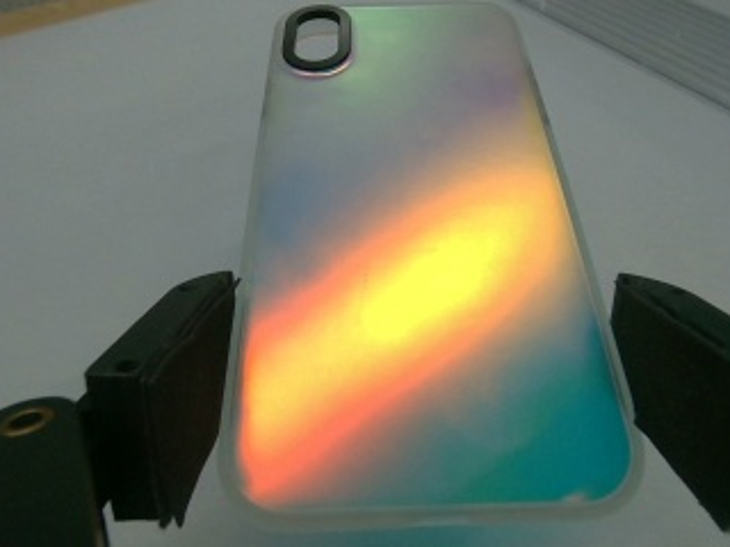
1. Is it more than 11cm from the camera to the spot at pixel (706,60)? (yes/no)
Yes
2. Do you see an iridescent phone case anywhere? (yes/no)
Yes
